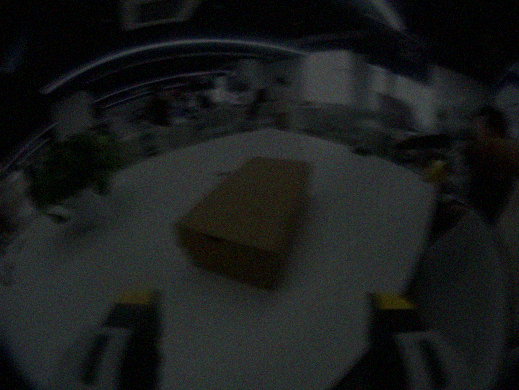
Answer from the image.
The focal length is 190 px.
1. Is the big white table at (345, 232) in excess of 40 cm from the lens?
no
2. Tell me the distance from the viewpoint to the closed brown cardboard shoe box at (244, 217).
about 25.8 cm
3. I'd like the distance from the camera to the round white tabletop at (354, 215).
about 39.3 cm
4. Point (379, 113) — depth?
about 87.9 cm
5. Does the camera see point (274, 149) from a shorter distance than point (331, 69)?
yes
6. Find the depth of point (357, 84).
about 351.2 cm
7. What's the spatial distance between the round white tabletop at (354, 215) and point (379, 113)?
about 88.2 cm
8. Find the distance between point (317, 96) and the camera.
about 443.5 cm
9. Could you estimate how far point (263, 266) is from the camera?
about 22.2 cm
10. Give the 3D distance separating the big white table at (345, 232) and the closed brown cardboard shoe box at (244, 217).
about 21.6 cm
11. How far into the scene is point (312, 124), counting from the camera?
about 437.1 cm
